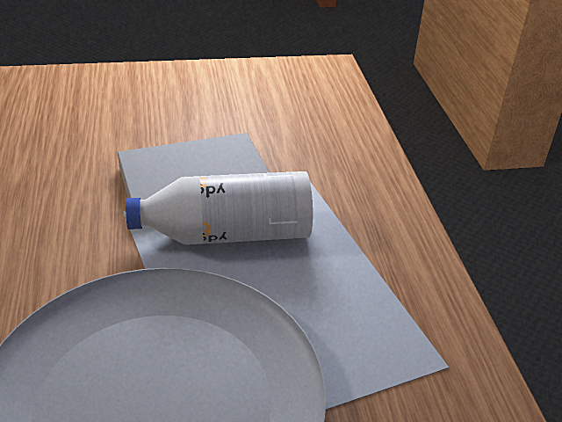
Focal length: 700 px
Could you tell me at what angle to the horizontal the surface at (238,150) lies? 0°.
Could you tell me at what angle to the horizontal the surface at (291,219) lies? 76°.
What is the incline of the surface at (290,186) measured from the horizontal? 19°.
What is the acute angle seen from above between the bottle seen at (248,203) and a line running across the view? 8°.
